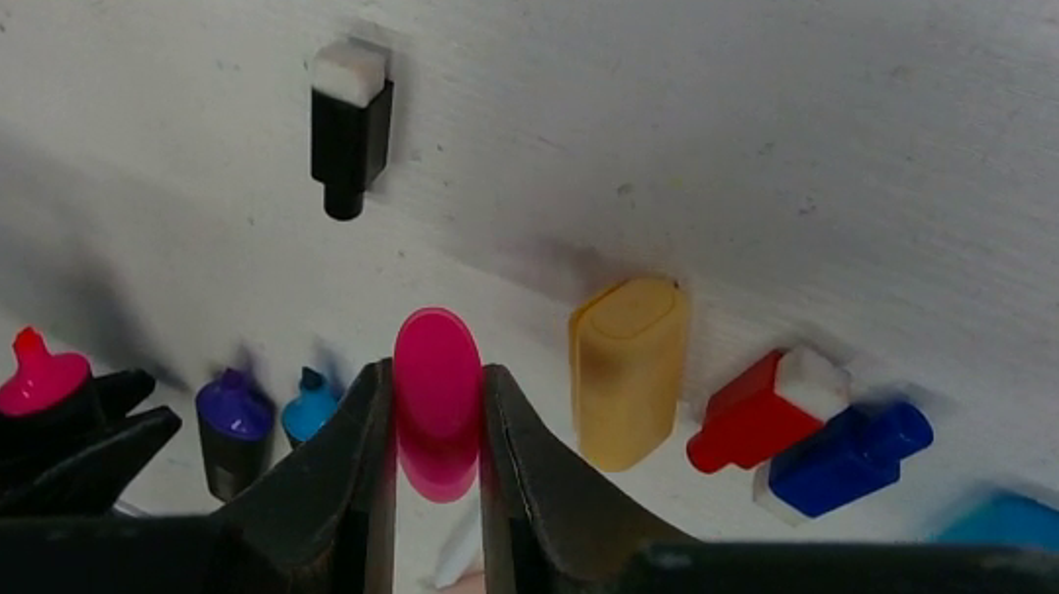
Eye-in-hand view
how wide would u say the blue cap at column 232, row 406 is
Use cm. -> Around 1.8 centimetres.
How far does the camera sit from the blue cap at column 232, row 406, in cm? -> Around 24.6 centimetres.
